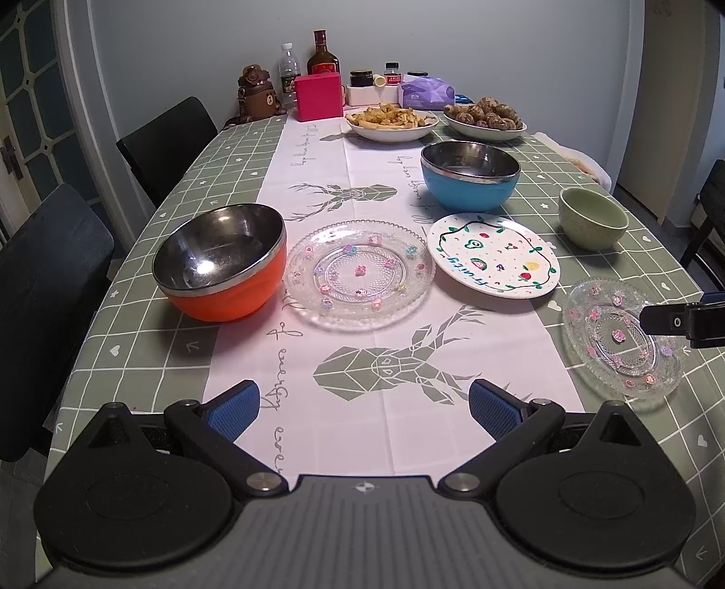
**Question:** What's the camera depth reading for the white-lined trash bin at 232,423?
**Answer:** I can't spot any white-lined trash bin.

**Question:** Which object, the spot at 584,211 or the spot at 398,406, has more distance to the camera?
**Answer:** Probably the spot at 584,211.

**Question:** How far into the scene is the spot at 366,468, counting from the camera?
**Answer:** I'd estimate 204 millimeters.

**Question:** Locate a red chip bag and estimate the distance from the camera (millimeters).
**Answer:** This photo doesn't show any red chip bag.

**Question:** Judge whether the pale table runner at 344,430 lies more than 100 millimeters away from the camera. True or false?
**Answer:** True.

